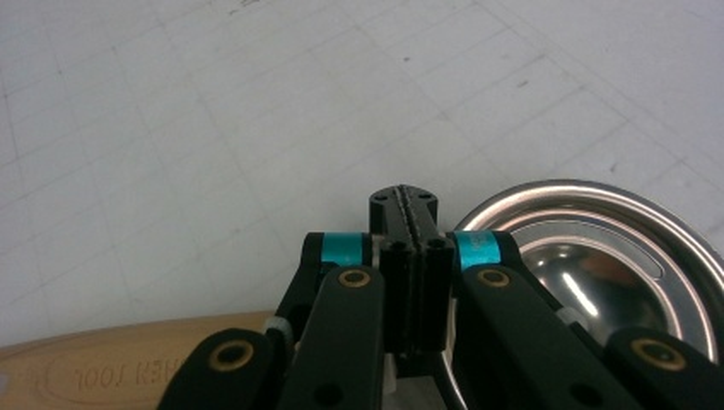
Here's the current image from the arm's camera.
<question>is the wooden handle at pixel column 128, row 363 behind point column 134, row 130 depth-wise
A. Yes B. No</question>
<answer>B</answer>
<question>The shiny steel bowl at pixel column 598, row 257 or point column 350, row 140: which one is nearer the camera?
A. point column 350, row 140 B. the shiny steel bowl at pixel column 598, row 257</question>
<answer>B</answer>
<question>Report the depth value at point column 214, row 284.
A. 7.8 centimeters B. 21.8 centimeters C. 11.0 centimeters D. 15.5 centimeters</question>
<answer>C</answer>
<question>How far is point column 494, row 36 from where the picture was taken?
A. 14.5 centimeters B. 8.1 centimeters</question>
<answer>A</answer>
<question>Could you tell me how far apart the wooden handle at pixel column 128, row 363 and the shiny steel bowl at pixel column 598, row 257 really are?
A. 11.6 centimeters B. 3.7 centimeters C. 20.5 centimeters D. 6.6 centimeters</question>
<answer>A</answer>
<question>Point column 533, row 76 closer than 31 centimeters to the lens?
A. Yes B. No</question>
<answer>A</answer>
